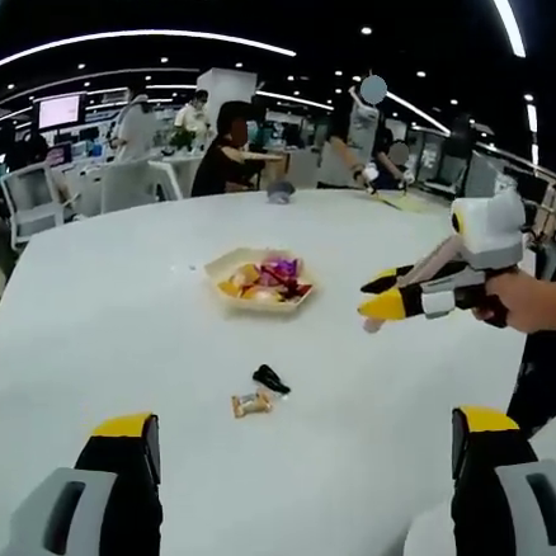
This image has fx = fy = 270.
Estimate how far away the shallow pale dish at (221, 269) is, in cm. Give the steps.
Actual size ≈ 20.4 cm
Edges: (206, 277), (316, 282)
Apparent size = √((316 − 206)² + (282 − 277)²) = 110 px
Depth = focal length × actual size ÷ apparent size = 270 × 20.4 ÷ 110 = 50.1 cm
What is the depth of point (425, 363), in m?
0.375
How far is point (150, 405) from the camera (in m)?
0.256
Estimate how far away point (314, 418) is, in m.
0.282
